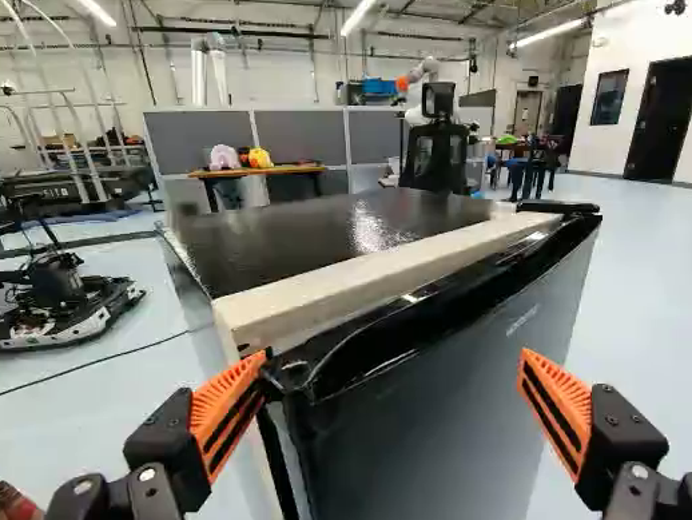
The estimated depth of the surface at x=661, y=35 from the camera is 15.5 ft.
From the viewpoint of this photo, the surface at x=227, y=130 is 9.0 ft away.
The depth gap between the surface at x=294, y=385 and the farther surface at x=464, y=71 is 22.8 ft.
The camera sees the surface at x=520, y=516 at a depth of 1.8 ft.
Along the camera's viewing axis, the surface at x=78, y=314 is 5.9 ft out.
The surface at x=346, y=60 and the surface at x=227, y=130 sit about 16.3 ft from each other.
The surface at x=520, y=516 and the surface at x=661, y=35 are 25.1 ft apart.
